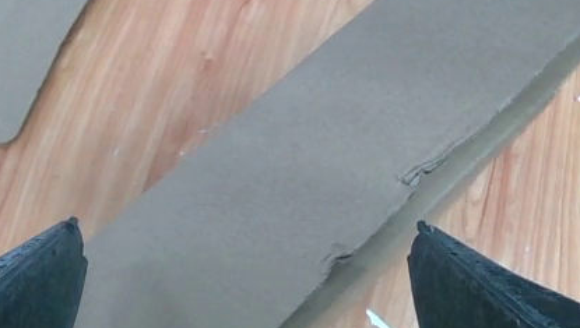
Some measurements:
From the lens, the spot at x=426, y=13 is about 198 millimetres away.
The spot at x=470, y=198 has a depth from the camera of 379 millimetres.
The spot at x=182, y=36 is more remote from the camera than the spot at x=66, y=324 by 272 millimetres.
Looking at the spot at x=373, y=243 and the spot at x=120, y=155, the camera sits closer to the spot at x=373, y=243.
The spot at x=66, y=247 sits 130 millimetres from the camera.
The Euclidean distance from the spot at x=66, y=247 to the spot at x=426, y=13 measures 134 millimetres.
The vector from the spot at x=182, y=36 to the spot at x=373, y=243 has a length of 278 millimetres.
